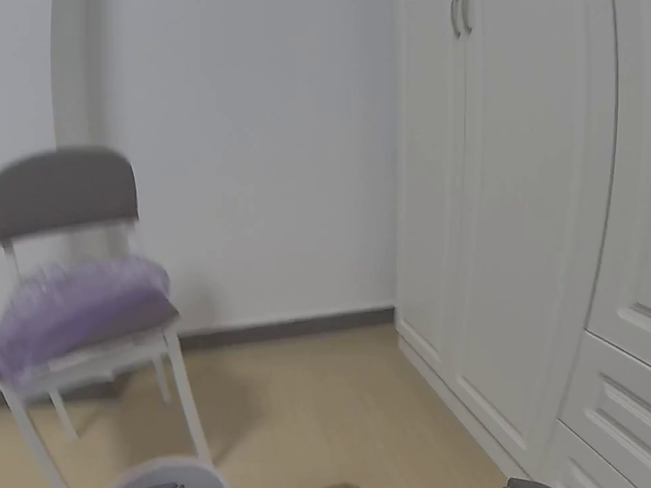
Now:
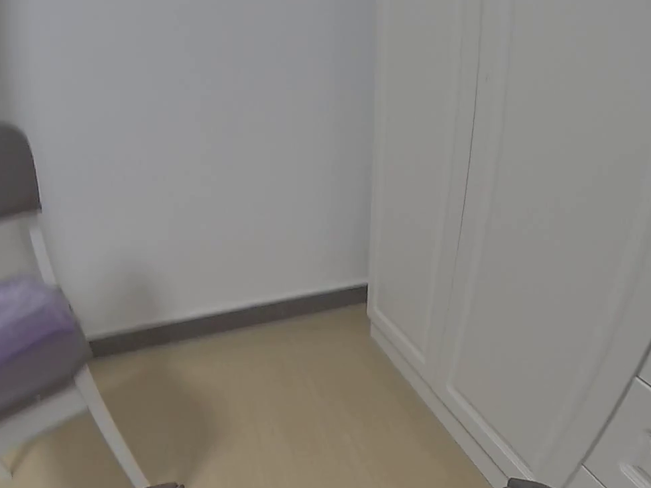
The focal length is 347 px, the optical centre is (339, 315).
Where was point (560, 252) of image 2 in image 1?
[524, 246]
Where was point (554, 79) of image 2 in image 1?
[511, 120]
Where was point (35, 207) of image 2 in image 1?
[132, 215]
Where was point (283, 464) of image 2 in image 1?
[314, 438]
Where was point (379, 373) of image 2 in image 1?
[403, 376]
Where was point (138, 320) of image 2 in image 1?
[199, 325]
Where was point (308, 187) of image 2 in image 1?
[347, 219]
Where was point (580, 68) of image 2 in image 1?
[526, 109]
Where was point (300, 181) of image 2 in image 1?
[340, 214]
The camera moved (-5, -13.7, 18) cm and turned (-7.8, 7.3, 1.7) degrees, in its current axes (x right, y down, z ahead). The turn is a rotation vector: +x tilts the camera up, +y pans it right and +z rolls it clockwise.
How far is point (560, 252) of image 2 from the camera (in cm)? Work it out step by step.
Match in image 1: (524, 246)
Lens distortion: too large to triangulate
Depth by eye ≈ 45.5 cm
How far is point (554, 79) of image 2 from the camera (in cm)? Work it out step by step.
Match in image 1: (511, 120)
Lens distortion: too large to triangulate
Depth by eye ≈ 37.9 cm
